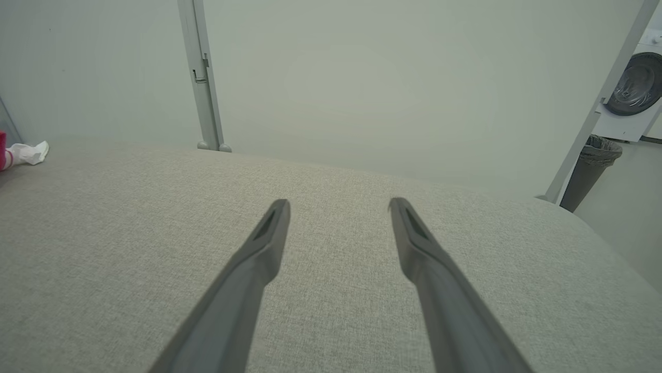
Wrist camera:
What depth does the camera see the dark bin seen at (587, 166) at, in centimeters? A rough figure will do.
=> 90 centimeters
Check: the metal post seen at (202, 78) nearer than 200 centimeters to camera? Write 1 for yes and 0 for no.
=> 1
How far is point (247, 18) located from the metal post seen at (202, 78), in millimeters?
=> 203 millimeters
